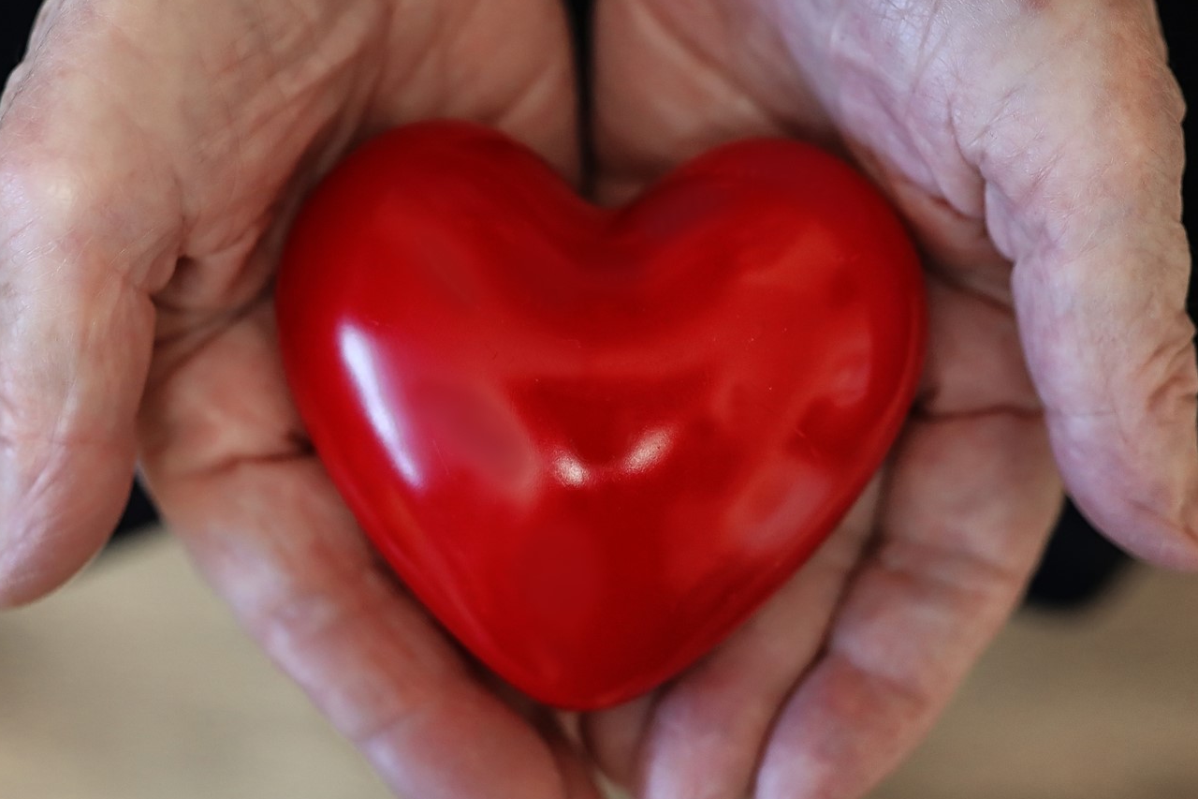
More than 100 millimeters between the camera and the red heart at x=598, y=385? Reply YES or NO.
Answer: YES
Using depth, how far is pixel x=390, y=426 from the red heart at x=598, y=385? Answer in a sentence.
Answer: The 3D distance between pixel x=390, y=426 and the red heart at x=598, y=385 comes to 29 millimeters.
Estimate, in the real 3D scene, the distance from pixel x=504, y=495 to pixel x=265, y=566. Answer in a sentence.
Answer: In the real scene, pixel x=504, y=495 and pixel x=265, y=566 are separated by 40 millimeters, point to point.
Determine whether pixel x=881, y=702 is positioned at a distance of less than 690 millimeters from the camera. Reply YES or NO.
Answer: YES
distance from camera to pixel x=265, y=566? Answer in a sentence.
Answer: Pixel x=265, y=566 has a depth from the camera of 315 millimeters.
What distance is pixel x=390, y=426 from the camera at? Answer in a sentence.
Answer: In camera coordinates, pixel x=390, y=426 has a depth of 301 millimeters.
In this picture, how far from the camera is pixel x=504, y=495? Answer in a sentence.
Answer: From where the picture was taken, pixel x=504, y=495 is about 296 millimeters away.
